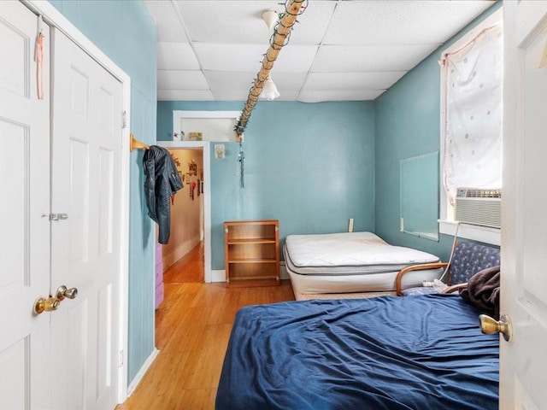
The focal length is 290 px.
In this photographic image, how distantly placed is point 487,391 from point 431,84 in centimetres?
290

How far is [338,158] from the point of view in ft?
15.0

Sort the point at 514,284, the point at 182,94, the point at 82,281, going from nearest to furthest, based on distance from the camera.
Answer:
the point at 514,284 → the point at 82,281 → the point at 182,94

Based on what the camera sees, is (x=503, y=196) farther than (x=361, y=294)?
No

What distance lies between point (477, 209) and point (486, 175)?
0.93 ft

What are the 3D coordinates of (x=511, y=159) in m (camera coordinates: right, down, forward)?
(0.59, -0.11, 0.72)

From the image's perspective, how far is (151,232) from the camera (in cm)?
235

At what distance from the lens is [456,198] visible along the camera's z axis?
2654 millimetres

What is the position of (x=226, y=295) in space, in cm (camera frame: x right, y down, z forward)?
(-63, 120, 380)

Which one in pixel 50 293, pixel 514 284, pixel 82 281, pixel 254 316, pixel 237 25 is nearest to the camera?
pixel 514 284

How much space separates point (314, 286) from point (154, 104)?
2198 millimetres

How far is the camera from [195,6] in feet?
7.30

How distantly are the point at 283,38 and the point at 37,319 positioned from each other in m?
2.10

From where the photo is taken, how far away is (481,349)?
1421mm

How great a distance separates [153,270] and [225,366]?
1.34m

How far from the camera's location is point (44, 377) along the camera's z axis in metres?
1.13

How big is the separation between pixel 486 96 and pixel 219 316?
3.21m

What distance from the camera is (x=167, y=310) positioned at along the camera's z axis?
11.0 feet

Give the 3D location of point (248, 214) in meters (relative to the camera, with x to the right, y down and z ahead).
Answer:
(-0.39, 0.15, 4.50)

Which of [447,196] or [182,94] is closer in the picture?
[447,196]

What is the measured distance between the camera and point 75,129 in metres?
1.33

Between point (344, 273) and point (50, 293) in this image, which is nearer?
point (50, 293)

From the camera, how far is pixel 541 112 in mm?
578
